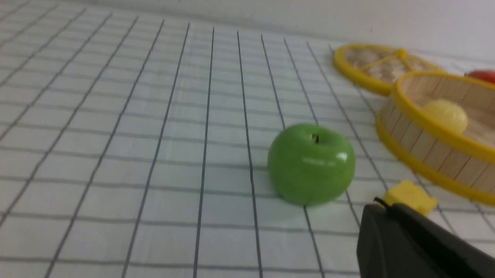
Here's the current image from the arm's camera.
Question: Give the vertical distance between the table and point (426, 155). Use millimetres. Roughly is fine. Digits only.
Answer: 25

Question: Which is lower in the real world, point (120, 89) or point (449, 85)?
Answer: point (120, 89)

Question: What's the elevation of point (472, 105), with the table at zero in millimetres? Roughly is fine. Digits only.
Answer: 30

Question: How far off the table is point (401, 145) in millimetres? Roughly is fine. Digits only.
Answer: 15

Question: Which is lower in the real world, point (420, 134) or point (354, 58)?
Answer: point (354, 58)

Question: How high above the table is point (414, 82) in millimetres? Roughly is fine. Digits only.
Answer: 47

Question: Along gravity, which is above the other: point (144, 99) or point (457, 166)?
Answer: point (457, 166)

